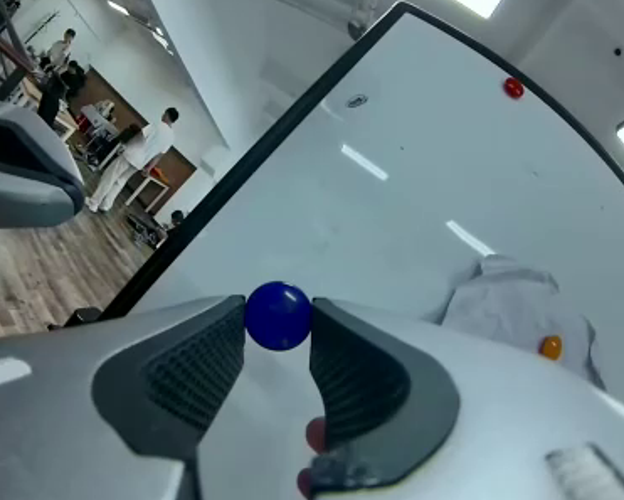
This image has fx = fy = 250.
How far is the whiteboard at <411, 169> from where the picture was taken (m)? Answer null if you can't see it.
0.24 m
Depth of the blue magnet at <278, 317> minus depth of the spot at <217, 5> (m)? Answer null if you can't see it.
-1.74 m
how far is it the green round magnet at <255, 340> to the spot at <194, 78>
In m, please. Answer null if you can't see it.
null
